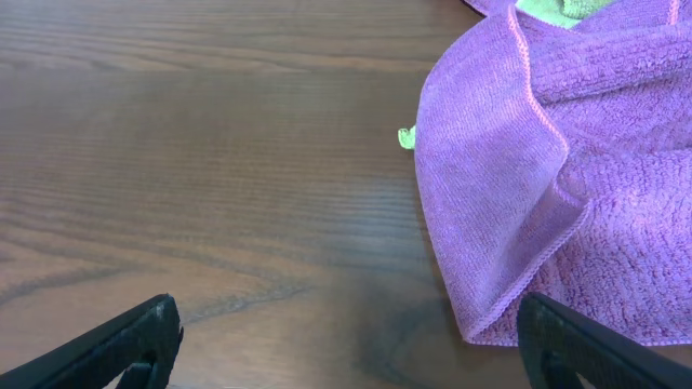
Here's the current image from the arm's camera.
[request] I need to point straight at the purple cloth at (575, 136). How much left/right, how much up/down? (in cm) Return JSON. Count right and down as positive.
[reply] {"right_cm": 14.1, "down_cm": -1.5}
[request] How far must the jaws travel forward to reach the level of the purple cloth at (575, 136)? (in cm) Return JSON.
[reply] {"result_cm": 13.6}
